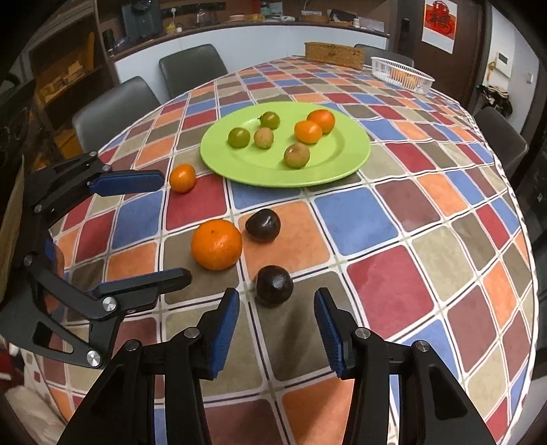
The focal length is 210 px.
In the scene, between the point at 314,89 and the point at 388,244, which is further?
the point at 314,89

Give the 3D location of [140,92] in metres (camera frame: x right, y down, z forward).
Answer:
(-0.567, -0.596, 0.589)

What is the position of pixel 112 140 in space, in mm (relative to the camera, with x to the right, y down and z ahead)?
(-395, -231, 355)

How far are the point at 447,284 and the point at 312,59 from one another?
962mm

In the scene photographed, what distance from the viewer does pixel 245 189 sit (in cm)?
21.5

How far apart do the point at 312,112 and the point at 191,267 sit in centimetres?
24.6

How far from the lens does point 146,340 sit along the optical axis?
132 millimetres

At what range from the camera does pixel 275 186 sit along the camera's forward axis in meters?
0.190

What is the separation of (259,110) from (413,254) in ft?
0.988

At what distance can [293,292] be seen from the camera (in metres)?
0.154

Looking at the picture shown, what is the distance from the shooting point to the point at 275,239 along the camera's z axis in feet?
0.591

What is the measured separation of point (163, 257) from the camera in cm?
17.5

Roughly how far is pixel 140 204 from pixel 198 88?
49.1cm

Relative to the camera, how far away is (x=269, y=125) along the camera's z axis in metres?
0.268

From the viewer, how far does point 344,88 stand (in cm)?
42.5

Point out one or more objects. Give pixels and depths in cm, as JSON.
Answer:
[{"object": "green plate", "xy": [338, 161], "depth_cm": 21.7}, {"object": "small mandarin", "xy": [182, 176], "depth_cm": 20.2}]

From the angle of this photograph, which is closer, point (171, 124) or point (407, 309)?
point (407, 309)

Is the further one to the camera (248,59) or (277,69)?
(248,59)
